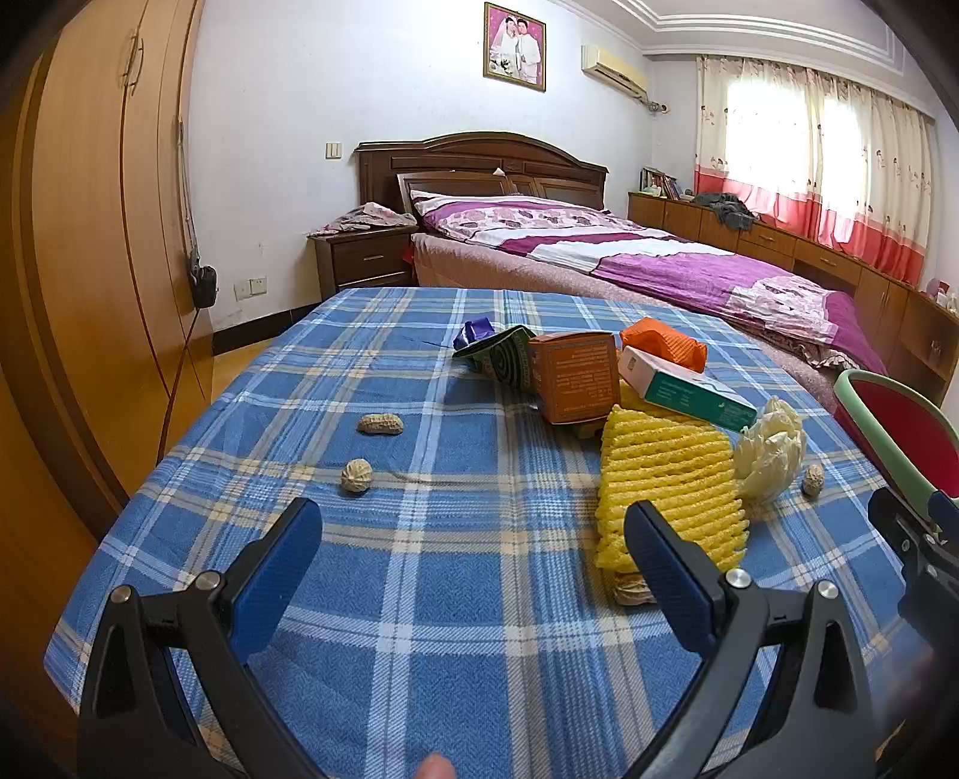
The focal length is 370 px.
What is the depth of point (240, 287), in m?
1.558
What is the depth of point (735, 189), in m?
2.337
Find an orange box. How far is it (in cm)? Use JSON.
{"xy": [574, 366], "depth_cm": 19.9}
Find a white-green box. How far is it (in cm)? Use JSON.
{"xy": [667, 385], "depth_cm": 18.1}
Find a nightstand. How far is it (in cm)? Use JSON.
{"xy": [367, 258], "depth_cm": 158.6}
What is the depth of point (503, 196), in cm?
206.0
